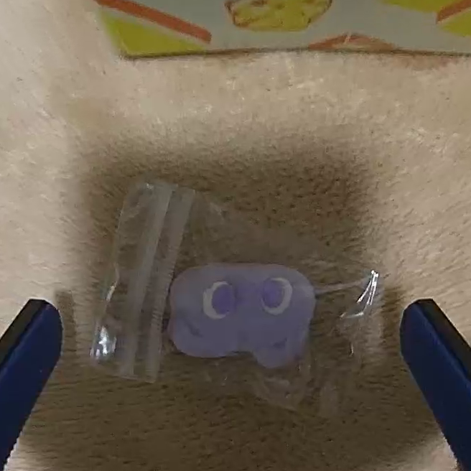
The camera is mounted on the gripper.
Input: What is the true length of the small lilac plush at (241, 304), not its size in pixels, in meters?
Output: 0.041
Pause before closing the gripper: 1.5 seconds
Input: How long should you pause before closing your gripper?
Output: 1.5 seconds
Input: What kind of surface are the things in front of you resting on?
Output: Soft, fuzzy beige fabric
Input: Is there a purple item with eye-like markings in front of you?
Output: Yes, there is
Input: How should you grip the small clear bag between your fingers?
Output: Gently, without tearing the plastic
